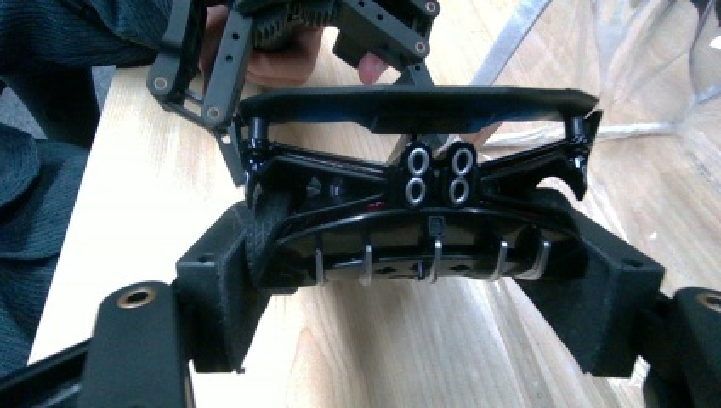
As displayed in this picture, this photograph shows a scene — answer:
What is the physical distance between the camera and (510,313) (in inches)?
7.83

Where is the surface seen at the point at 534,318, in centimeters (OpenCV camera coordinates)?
(9.5, 6.1, 19.8)

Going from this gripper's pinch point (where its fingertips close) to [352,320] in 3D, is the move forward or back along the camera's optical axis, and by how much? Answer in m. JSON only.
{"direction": "forward", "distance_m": 0.079}

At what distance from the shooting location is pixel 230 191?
0.231 meters

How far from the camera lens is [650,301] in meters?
0.070

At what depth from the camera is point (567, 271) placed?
0.259 feet

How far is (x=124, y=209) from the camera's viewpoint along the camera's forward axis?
0.218 meters

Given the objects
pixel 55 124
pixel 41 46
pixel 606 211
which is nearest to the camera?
pixel 606 211

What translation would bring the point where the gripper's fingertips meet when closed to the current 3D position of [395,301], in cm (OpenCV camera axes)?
(1.1, 4.4, 8.6)

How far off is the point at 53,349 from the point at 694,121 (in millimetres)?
461

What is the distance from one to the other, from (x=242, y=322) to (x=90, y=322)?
0.497 ft

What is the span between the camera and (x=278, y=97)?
72mm

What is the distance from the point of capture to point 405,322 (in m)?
0.192

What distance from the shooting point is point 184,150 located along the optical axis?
0.246 metres

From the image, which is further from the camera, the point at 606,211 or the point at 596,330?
the point at 606,211

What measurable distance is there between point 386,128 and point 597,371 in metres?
0.067

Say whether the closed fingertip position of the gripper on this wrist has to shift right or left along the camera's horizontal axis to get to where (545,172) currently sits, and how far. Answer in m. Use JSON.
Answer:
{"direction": "right", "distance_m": 0.033}

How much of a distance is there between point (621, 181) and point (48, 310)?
356 mm

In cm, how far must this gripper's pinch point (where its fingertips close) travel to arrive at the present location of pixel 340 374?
9.9

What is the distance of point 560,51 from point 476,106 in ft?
1.132

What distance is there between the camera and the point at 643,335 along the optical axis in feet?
0.230

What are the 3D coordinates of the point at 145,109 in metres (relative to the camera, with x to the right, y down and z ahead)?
(-0.155, -0.069, 0.265)

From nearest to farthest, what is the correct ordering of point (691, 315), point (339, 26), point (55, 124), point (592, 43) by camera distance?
point (691, 315) < point (339, 26) < point (592, 43) < point (55, 124)

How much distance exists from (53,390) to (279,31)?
153 mm

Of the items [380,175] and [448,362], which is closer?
[380,175]

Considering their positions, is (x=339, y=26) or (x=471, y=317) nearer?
(x=339, y=26)

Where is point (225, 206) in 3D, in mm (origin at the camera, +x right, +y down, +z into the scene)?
(-81, 1, 224)
